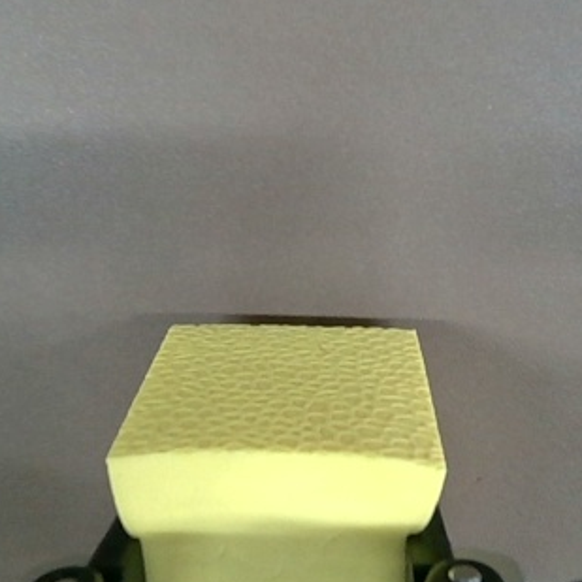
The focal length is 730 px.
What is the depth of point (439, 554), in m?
0.125
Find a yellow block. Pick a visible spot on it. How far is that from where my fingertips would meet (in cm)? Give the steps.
Where the fingertips would meet: pixel (282, 513), depth ≈ 16.4 cm
Yellow block: pixel (277, 469), depth ≈ 12.5 cm
Forward = object depth − fingertip depth = 12.5 − 16.4 = -3.9 cm
Right of the fingertips ≈ 0.2 cm
Down from the fingertips ≈ -2.2 cm
Straight-line distance = √(forward² + right² + down²) = √((-3.9)² + 0.2² + (-2.2)²) = 4.5 cm
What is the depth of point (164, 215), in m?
0.198
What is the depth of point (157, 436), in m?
0.129
